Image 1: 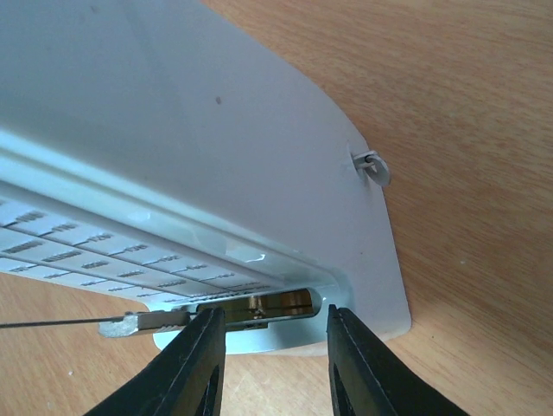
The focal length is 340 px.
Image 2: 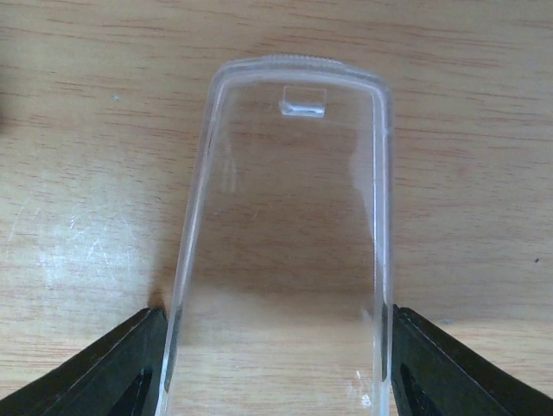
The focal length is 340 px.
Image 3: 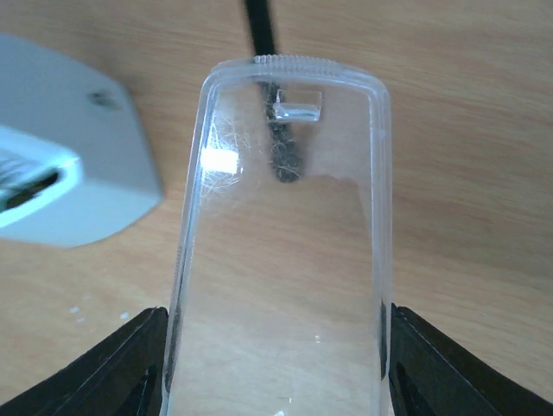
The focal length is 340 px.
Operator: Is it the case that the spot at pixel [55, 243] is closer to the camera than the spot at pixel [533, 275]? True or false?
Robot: False.
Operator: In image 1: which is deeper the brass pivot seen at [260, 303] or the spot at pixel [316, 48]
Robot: The spot at pixel [316, 48].
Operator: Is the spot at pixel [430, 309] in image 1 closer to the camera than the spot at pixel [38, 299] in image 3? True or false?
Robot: True.
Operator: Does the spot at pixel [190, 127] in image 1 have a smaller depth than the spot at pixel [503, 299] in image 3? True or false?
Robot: True.
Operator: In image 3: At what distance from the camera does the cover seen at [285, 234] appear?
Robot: 21.2 centimeters.
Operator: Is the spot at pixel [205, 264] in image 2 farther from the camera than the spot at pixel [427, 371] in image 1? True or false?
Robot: False.
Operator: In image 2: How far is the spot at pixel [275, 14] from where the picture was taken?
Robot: 7.1 centimeters.
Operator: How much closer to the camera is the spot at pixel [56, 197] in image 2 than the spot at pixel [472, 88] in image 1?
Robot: 7.5 centimeters.
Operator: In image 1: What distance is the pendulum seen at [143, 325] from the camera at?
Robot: 8.1 centimeters.
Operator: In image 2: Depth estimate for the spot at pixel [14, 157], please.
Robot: 7.9 centimeters.
